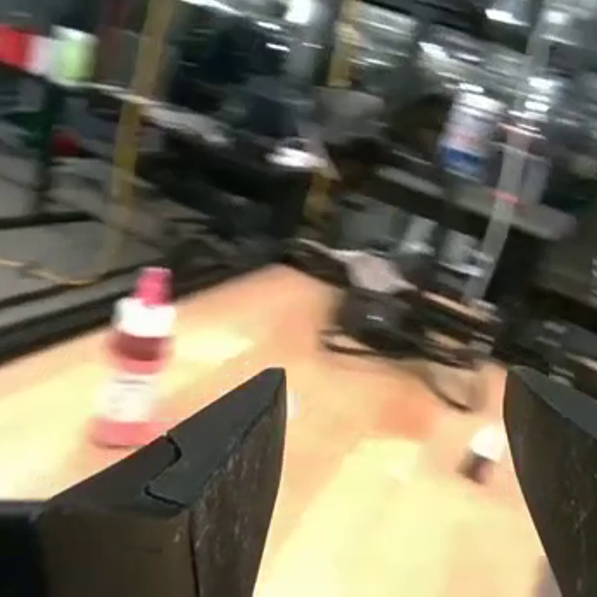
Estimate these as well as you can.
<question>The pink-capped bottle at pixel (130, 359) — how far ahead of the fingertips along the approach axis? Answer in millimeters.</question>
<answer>About 209 mm</answer>
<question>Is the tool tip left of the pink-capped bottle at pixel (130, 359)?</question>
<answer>No</answer>
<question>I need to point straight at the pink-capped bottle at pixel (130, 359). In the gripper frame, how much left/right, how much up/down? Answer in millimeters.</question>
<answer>Left 135 mm, then down 99 mm</answer>
